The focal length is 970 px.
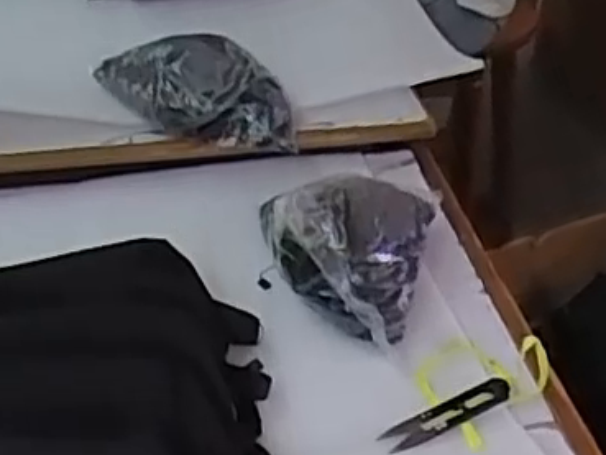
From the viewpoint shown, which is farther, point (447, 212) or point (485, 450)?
point (447, 212)

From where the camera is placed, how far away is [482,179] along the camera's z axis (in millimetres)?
2061

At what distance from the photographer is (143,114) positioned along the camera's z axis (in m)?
0.839

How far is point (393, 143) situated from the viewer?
2.929 ft

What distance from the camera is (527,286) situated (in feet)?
3.667

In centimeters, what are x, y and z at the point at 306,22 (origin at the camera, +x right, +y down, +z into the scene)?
(0.4, -24.5, 115.6)

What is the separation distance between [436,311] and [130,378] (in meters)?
0.269

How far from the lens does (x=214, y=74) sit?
81.8cm

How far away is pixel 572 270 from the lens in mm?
1127

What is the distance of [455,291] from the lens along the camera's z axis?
0.755 metres

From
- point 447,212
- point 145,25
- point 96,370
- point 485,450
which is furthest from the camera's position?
point 145,25

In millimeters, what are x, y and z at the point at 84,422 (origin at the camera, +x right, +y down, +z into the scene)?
(-118, 106, 520)

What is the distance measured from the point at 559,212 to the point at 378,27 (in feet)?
3.796

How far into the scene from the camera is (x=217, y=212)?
85.9 cm

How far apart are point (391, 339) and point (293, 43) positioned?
57.3 cm

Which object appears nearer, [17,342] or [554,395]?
[17,342]

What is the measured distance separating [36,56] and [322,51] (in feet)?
1.157

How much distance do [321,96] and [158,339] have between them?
0.765 meters

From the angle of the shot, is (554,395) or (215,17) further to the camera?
(215,17)

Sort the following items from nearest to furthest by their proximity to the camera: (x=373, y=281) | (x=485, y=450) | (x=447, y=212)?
1. (x=485, y=450)
2. (x=373, y=281)
3. (x=447, y=212)

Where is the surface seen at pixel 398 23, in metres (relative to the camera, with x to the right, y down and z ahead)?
(0.123, -0.263, 1.255)

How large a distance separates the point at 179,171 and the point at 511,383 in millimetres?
347

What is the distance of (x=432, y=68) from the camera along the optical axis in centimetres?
133.2
